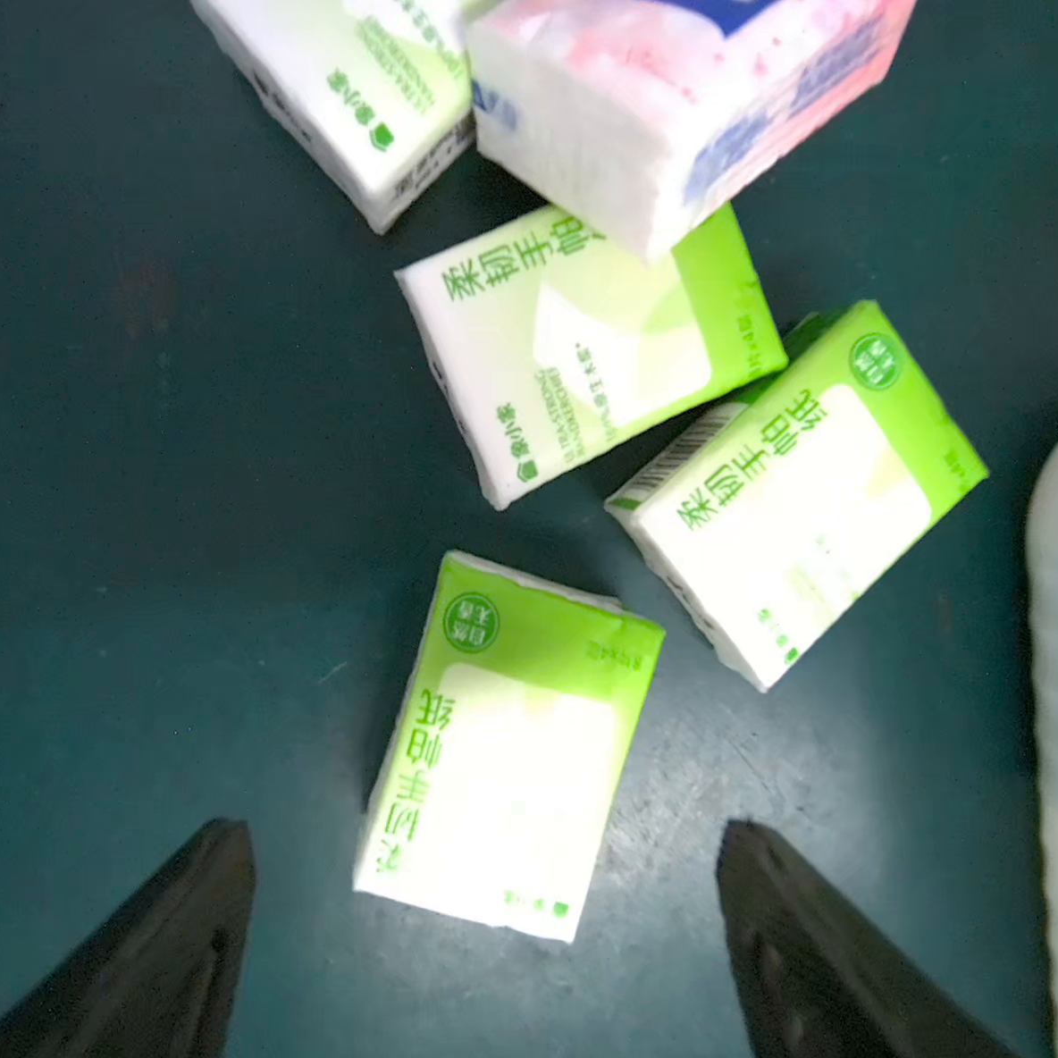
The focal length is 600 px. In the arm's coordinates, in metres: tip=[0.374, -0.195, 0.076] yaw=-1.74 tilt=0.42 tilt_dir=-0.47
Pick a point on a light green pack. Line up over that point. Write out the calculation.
Light green pack: pixel (535, 664)
Going straight down, the gripper lands at: (467, 754)
Error right in the picture ≈ 0.015 m
Error up in the picture ≈ 0.019 m
Picture right, in the arm's axes = (cos(yaw), sin(yaw)) = (cos(-1.74), sin(-1.74)) = (-0.168, -0.986)
Picture up, in the arm's axes = (-sin(yaw), cos(yaw)) = (0.986, -0.168)
Move = error right × picture right + error up × picture up = 0.015 × (-0.168, -0.986) + 0.019 × (0.986, -0.168) = (0.016, -0.018) m
New position = tip + move = (0.374, -0.195) + (0.016, -0.018) = (0.390, -0.213) m
Distance to move = √(0.016² + (-0.018)²) = 0.024 m
Already lined up (within 0.02 m)? 0.024 ≥ 0.02, so no
